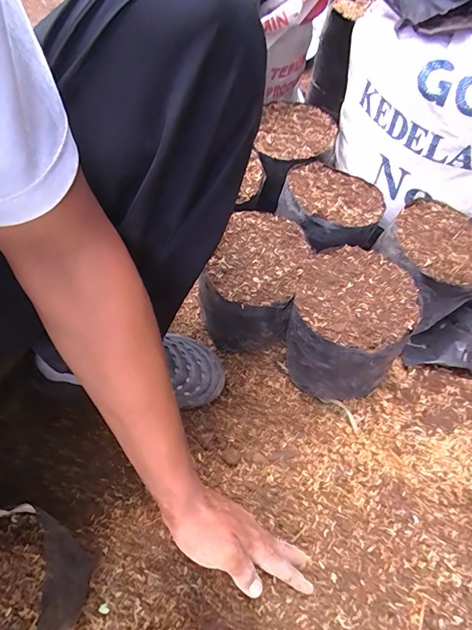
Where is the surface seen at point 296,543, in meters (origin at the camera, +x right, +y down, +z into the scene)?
(0.070, 0.264, 0.454)

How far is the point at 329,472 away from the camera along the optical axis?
51.1cm

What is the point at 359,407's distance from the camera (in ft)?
1.794

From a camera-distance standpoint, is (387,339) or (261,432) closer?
(387,339)

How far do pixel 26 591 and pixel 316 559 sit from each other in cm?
29.4

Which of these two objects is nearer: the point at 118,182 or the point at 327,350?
the point at 118,182

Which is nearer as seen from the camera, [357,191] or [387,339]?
[387,339]

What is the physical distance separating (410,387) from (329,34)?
749 millimetres

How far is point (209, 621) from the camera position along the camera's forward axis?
0.417 meters

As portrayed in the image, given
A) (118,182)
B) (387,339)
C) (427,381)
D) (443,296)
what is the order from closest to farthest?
(118,182), (387,339), (443,296), (427,381)

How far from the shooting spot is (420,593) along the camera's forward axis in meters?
0.423

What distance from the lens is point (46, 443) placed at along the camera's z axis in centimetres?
51.8

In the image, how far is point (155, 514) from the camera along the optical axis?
0.460 m

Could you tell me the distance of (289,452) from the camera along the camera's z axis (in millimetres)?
544

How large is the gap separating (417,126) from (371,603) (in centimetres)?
59.8

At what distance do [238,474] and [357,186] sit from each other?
47.9 cm

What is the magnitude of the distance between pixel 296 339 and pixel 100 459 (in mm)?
301

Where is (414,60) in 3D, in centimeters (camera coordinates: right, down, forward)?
(24.9, -35.5, 54.7)

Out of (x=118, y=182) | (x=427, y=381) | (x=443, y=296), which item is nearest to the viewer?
(x=118, y=182)

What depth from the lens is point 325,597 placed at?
15.74 inches

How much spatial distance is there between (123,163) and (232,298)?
0.804 ft

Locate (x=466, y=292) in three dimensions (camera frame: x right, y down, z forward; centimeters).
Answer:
(30.4, -3.0, 51.9)

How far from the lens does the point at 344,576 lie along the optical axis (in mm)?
414
